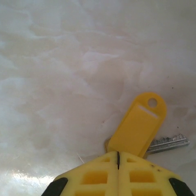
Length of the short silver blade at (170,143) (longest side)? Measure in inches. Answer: 1.0 in.
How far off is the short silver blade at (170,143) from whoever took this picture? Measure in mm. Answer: 100 mm.
